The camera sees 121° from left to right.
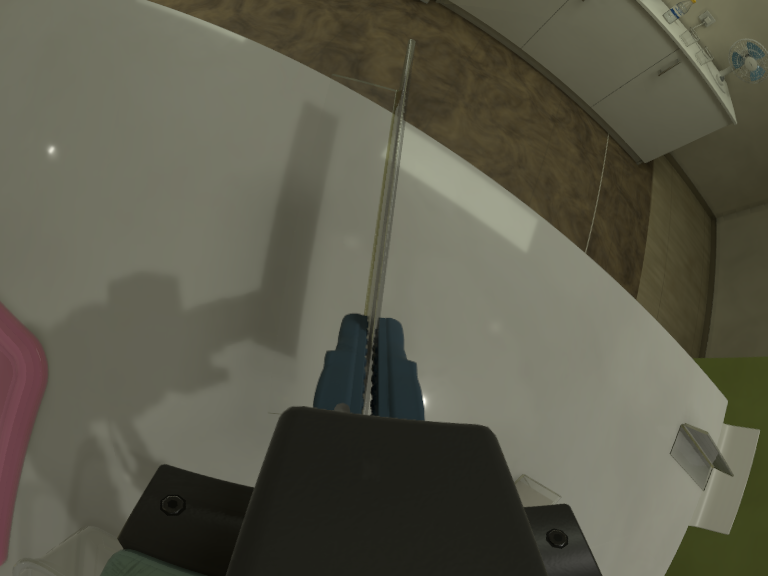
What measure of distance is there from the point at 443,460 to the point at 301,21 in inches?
75.47

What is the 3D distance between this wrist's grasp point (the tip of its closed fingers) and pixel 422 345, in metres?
0.106

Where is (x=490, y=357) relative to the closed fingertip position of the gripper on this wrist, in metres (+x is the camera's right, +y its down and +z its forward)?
(0.091, 0.035, 0.113)

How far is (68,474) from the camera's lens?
0.174 m

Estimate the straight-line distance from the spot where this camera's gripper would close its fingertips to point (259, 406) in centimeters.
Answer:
11.4

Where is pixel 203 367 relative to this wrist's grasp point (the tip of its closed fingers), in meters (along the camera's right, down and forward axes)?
(-0.114, 0.033, 0.052)

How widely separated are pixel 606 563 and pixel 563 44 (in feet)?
7.153

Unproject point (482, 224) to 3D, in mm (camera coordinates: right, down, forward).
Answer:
(82, -53, 294)

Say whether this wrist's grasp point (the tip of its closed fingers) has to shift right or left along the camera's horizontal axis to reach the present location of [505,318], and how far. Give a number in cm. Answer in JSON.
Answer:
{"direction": "right", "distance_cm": 10.6}

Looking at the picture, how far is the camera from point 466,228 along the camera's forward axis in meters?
0.289

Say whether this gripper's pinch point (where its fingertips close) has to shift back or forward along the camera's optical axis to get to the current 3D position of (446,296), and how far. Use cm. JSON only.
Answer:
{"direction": "forward", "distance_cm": 10.8}

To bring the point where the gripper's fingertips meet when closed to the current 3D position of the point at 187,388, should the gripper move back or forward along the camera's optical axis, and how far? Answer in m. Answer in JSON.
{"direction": "forward", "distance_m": 0.047}

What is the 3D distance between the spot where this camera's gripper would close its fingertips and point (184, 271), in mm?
145

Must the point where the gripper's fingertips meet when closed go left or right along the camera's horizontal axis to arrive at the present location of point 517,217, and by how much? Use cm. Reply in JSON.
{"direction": "right", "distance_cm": 12.5}

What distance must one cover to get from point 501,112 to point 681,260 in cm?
173.6

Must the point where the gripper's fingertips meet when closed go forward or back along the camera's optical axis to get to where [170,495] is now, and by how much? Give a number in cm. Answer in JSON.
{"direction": "back", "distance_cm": 12.0}

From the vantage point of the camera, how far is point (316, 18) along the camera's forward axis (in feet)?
4.654

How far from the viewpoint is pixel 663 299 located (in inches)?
73.97

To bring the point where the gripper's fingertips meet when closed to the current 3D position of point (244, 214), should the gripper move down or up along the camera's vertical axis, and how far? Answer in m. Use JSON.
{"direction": "up", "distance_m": 0.072}

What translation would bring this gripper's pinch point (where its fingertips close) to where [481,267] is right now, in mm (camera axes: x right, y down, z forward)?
(85, -37, 121)
